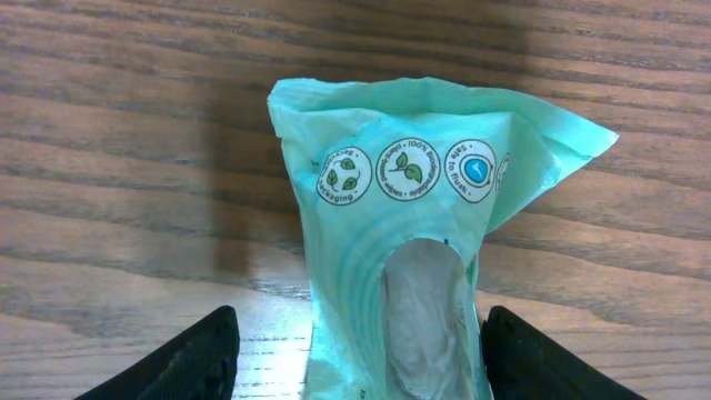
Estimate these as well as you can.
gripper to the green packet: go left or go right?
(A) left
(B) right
(B)
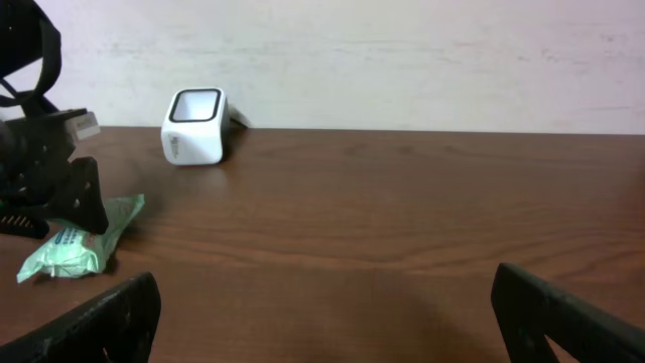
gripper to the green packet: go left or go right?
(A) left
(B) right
(A)
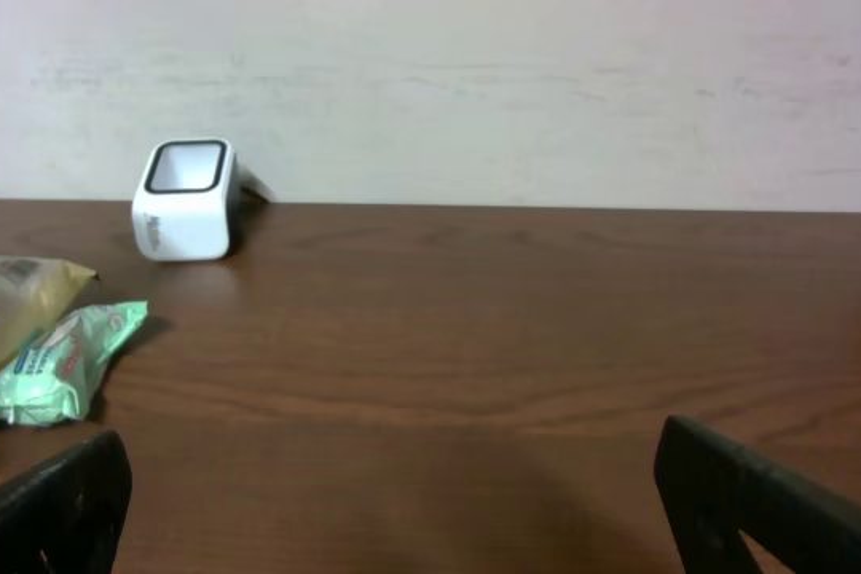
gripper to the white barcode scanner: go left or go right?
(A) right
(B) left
(B)
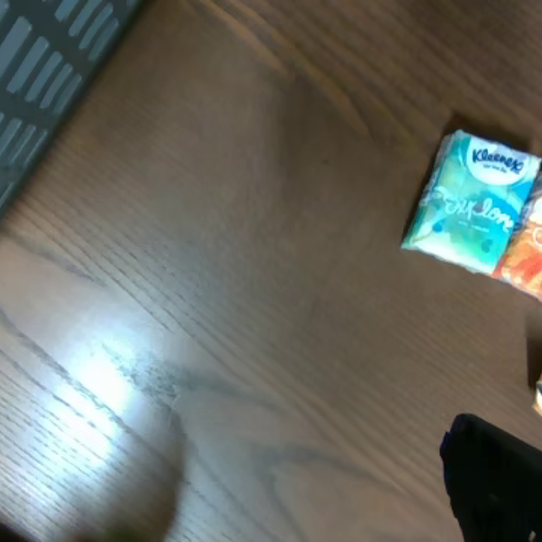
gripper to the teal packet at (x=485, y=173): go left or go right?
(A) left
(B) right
(B)
